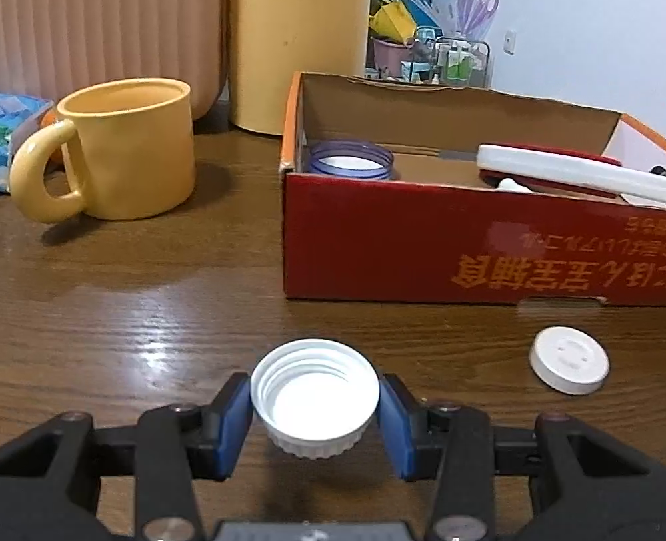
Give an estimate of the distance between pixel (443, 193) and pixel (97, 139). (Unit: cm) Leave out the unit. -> 21
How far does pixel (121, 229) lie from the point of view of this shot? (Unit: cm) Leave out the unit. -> 31
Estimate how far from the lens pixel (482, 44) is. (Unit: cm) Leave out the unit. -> 189
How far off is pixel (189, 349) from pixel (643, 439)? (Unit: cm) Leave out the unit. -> 22
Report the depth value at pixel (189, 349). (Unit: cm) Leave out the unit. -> 23
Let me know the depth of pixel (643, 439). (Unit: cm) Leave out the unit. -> 19
